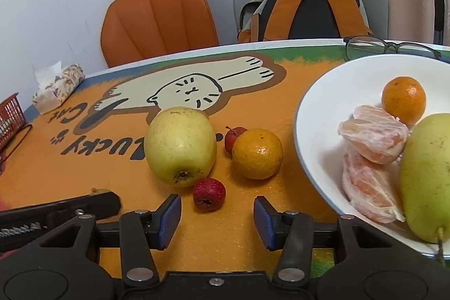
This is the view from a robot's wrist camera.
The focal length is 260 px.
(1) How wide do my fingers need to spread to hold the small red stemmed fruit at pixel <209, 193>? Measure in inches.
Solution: 0.9 inches.
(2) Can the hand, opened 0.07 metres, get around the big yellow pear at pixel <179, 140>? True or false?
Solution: True.
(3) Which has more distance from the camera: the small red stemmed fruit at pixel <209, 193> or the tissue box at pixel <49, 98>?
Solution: The tissue box.
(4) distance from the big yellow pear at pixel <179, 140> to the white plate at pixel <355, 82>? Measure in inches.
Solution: 6.5 inches.
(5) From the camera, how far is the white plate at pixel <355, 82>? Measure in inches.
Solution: 8.2 inches.
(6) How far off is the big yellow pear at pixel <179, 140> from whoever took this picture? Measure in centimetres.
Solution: 18.7 centimetres.
